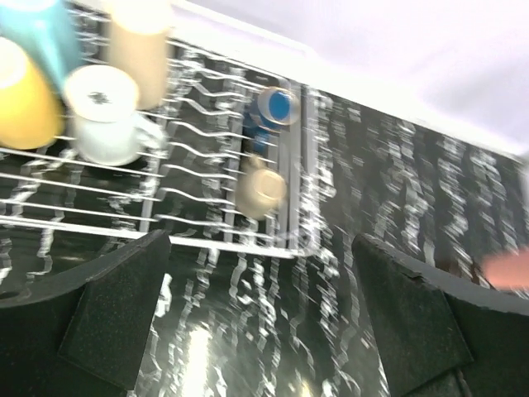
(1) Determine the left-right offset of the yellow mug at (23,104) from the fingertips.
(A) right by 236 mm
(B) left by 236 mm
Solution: B
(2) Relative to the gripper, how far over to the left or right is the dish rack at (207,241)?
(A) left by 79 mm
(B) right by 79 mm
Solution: A
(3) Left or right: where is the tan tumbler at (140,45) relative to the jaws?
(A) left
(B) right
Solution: A
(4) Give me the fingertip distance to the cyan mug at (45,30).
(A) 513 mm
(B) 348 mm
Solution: B
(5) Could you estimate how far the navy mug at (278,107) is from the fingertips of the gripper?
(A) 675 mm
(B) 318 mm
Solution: B
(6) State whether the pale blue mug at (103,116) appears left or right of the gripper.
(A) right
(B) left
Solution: B
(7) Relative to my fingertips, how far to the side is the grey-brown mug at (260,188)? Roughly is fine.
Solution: left by 6 mm
